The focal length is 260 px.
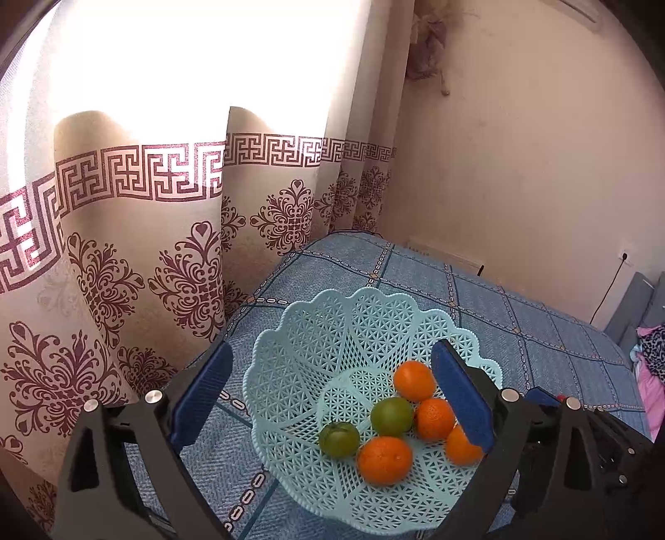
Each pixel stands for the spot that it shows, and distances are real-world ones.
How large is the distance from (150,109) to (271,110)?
0.709 ft

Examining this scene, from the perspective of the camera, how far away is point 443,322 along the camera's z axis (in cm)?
24.2

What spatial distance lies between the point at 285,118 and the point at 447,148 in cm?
94.1

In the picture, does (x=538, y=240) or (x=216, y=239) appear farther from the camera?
(x=538, y=240)

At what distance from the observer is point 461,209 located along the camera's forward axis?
1.074m

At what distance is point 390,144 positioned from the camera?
0.736 m

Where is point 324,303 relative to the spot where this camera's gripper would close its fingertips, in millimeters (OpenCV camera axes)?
(-4, -6, 103)

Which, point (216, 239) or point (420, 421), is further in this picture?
point (216, 239)

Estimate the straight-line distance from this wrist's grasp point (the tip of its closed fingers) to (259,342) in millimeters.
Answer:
65

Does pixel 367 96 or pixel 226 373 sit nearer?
pixel 226 373

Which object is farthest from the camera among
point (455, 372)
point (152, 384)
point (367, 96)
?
point (367, 96)

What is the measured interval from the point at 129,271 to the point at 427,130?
46.91 inches

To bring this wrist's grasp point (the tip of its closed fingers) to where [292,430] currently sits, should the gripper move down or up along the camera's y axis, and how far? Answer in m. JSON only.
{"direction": "down", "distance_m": 0.080}

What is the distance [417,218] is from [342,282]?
3.174 feet

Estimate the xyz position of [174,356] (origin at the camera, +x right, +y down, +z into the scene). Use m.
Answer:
(-0.204, 0.111, 0.280)

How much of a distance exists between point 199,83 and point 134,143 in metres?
0.074

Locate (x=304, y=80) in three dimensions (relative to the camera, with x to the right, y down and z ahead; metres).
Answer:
(-0.040, -0.302, 0.319)

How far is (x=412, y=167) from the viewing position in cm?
107.5

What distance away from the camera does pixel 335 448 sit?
0.145m

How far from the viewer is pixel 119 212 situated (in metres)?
0.176

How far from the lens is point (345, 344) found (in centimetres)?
24.2

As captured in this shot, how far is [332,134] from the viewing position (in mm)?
463

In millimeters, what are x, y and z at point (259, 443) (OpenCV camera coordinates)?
(-38, 94, 115)

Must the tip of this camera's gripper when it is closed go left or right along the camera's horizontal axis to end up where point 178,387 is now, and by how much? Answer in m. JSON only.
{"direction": "left", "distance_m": 0.052}

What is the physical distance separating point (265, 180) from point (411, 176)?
3.024 feet

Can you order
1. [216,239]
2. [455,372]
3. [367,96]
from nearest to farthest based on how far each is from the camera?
[455,372]
[216,239]
[367,96]

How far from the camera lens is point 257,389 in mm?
153
